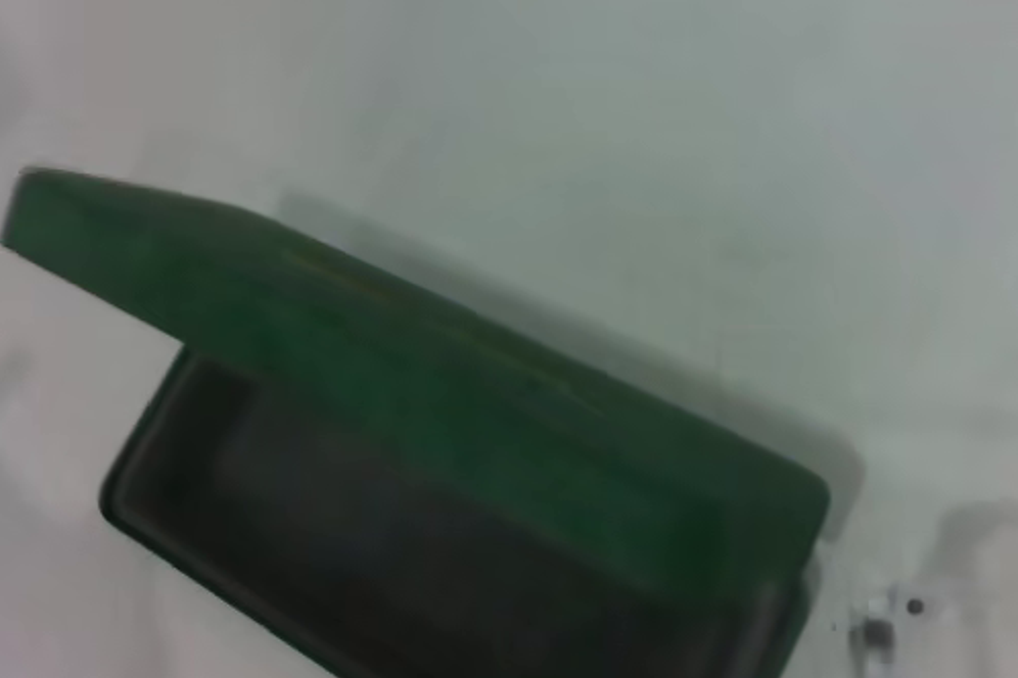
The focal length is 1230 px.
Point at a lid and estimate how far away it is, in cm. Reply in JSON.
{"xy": [640, 489], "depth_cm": 18.6}
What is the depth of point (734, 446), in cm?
23.3
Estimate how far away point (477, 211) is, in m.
0.295
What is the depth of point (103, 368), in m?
0.318
